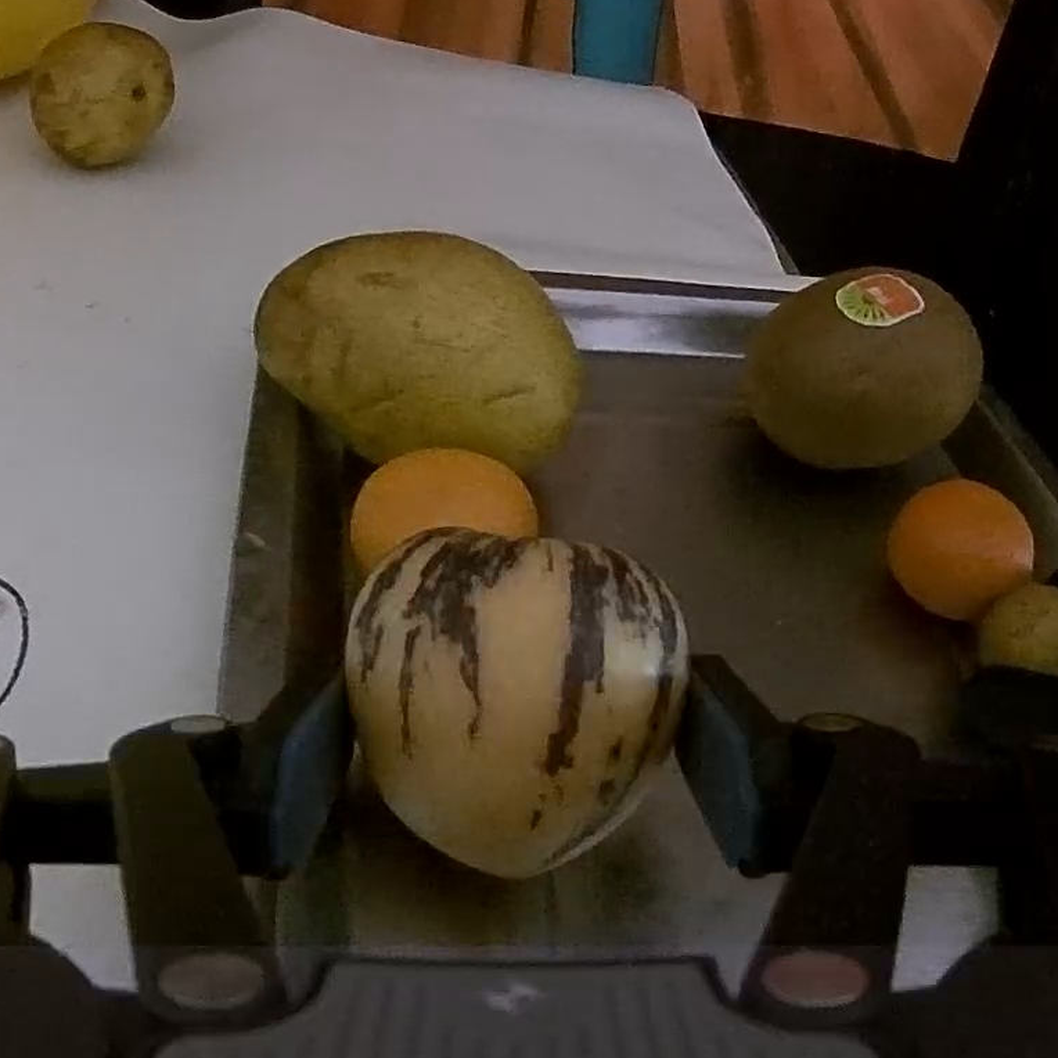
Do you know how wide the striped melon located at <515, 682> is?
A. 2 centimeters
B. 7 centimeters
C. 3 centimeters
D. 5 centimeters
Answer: D
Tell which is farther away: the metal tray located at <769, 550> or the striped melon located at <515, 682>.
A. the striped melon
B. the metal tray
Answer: B
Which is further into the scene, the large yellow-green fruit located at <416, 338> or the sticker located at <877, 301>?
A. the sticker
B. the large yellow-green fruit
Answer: A
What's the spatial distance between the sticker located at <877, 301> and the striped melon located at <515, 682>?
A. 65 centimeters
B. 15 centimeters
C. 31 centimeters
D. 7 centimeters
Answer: B
